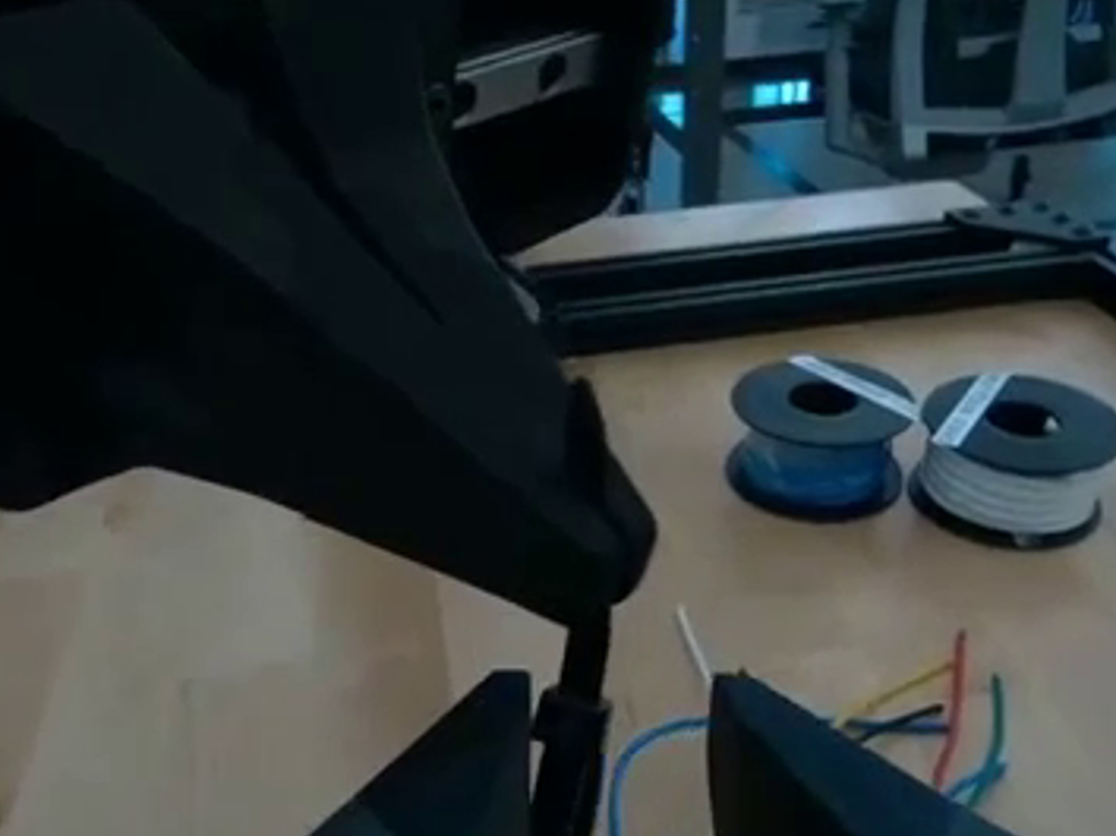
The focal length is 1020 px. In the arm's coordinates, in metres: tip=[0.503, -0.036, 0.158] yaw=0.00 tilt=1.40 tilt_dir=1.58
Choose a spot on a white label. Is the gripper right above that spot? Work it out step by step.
White label: at (811, 364)
Going straight down, the gripper lands at: (622, 713)
Gap right in the picture ≈ 0.097 m
Gap up in the picture ≈ 0.296 m
Picture right, in the arm's axes = (cos(yaw), sin(yaw)) = (cos(0.00), sin(0.00)) = (1.000, 0.000)
Picture up, in the arm's axes = (-sin(yaw), cos(yaw)) = (0.000, 1.000)
Move = gap right × picture right + gap up × picture up = 0.097 × (1.000, 0.000) + 0.296 × (0.000, 1.000) = (0.097, 0.296) m
New position = tip + move = (0.503, -0.036) + (0.097, 0.296) = (0.600, 0.260) m
Distance to move = √(0.097² + 0.296²) = 0.311 m
Lined up (within 0.02 m)? 0.311 ≥ 0.02, so no
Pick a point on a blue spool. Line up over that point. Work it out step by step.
Blue spool: at (811, 471)
Going straight down, the gripper lands at: (622, 713)
Gap right in the picture ≈ 0.088 m
Gap up in the picture ≈ 0.252 m
Picture right, in the arm's axes = (cos(yaw), sin(yaw)) = (cos(0.00), sin(0.00)) = (1.000, 0.000)
Picture up, in the arm's axes = (-sin(yaw), cos(yaw)) = (0.000, 1.000)
Move = gap right × picture right + gap up × picture up = 0.088 × (1.000, 0.000) + 0.252 × (0.000, 1.000) = (0.088, 0.252) m
New position = tip + move = (0.503, -0.036) + (0.088, 0.252) = (0.591, 0.216) m
Distance to move = √(0.088² + 0.252²) = 0.267 m
Already lined up (within 0.02 m)? 0.267 ≥ 0.02, so no
